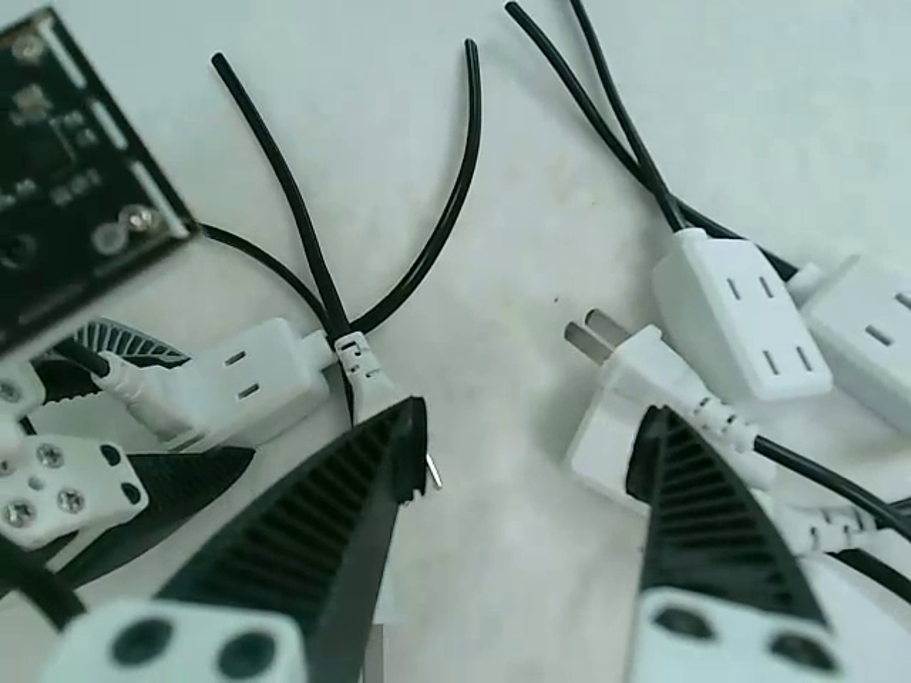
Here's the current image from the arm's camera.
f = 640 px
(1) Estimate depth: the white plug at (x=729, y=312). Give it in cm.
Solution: ~17.1 cm
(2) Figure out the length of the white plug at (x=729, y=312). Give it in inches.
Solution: ~2.1 in
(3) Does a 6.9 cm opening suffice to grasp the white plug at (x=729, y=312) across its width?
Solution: Yes
